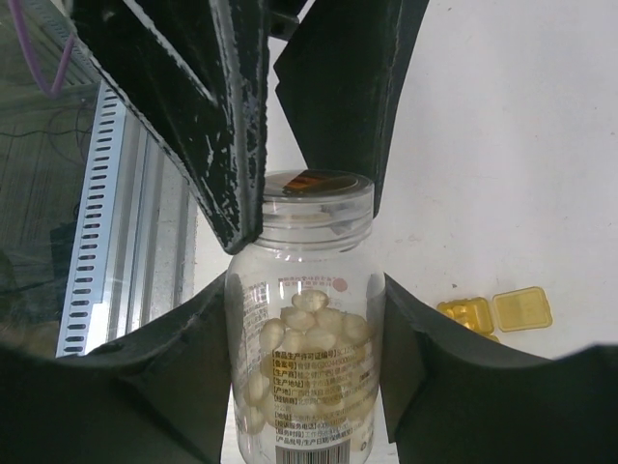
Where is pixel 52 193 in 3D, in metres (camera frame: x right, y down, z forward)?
(-0.309, -0.049, 0.446)

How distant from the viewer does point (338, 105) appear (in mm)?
124

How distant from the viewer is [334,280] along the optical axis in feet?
0.333

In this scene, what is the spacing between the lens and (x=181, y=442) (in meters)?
0.079

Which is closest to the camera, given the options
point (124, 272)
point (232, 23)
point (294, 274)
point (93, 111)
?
point (232, 23)

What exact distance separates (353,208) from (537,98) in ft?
1.193

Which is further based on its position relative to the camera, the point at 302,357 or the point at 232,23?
the point at 302,357

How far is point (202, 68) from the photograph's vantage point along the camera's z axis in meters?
0.087

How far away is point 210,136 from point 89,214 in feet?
1.163

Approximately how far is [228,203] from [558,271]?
1.054ft

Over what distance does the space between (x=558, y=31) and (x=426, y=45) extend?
0.443 ft

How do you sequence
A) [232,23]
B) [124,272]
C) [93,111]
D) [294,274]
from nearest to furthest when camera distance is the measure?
[232,23]
[294,274]
[124,272]
[93,111]

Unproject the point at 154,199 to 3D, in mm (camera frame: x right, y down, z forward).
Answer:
(-157, -35, 378)

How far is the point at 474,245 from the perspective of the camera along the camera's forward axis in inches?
12.90

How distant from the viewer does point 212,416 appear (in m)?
0.103

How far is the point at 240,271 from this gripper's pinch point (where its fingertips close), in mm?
46

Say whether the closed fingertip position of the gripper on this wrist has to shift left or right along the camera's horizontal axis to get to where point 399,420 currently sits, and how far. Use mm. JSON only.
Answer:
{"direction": "right", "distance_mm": 26}

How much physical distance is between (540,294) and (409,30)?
0.730ft

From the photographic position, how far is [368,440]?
0.124 metres

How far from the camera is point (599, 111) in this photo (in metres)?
0.354

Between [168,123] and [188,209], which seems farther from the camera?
[188,209]

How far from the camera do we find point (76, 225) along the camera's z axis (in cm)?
38.3

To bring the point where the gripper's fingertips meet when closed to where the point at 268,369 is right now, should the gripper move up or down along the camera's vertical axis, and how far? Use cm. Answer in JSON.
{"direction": "down", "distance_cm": 2.0}

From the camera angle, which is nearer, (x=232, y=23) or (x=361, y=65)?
(x=232, y=23)

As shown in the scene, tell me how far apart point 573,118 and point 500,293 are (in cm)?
18.9

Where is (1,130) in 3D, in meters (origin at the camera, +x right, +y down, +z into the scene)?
(-0.437, -0.148, 0.526)

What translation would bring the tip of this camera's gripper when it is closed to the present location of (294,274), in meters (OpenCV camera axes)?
(-0.003, -0.007, -0.049)
